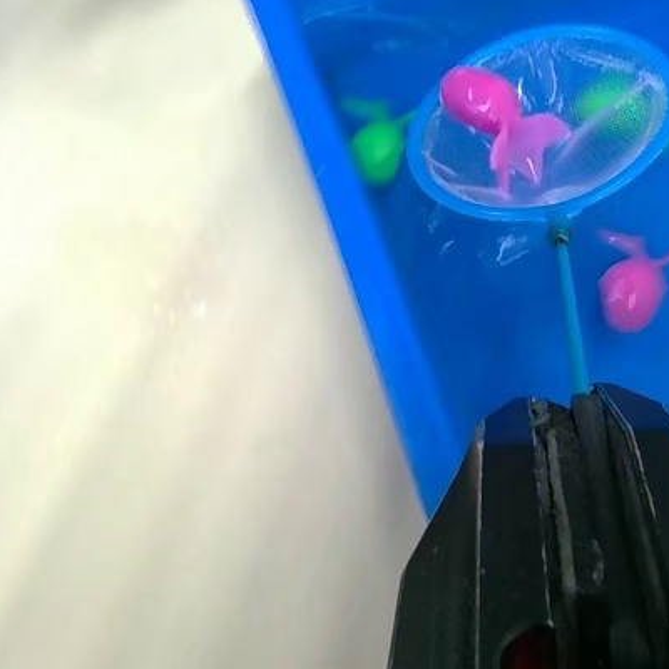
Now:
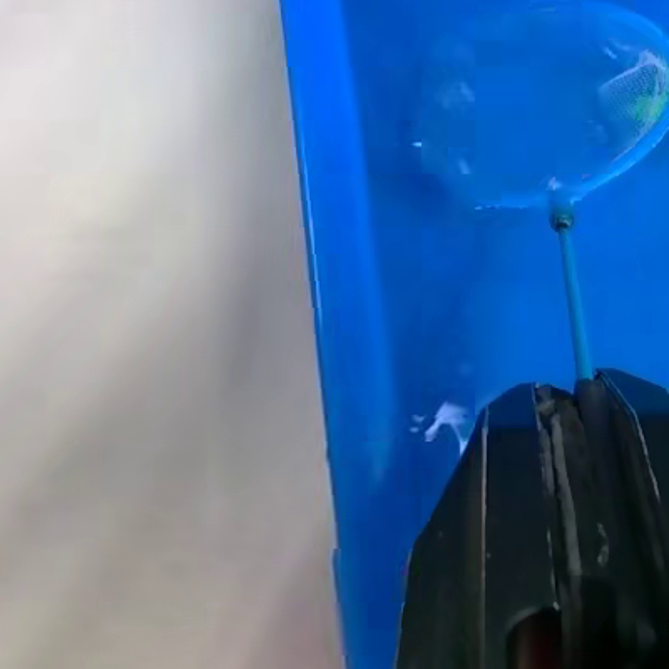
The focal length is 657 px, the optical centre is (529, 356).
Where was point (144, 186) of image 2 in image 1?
[280, 385]
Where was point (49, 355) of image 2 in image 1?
[238, 536]
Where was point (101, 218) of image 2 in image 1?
[255, 419]
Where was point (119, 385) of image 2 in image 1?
[290, 548]
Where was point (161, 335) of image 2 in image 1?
[313, 500]
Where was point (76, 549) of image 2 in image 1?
out of view
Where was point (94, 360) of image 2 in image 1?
[269, 532]
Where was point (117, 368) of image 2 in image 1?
[287, 535]
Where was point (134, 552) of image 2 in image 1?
out of view
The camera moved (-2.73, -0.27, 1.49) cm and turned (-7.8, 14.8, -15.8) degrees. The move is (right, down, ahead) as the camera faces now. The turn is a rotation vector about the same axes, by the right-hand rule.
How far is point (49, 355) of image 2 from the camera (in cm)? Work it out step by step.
In image 1: (238, 536)
Lens distortion: too large to triangulate
Estimated depth ≈ 15.0 cm
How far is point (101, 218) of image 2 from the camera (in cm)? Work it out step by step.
In image 1: (255, 419)
Lens distortion: too large to triangulate
Estimated depth ≈ 16.1 cm
